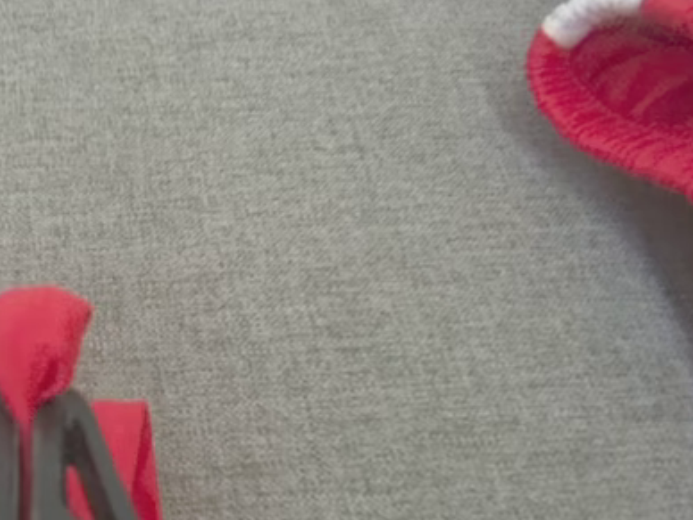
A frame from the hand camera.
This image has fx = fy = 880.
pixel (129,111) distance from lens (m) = 0.191
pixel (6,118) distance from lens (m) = 0.184
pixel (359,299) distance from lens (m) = 0.171
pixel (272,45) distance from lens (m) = 0.212
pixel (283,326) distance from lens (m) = 0.163
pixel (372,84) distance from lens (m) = 0.208
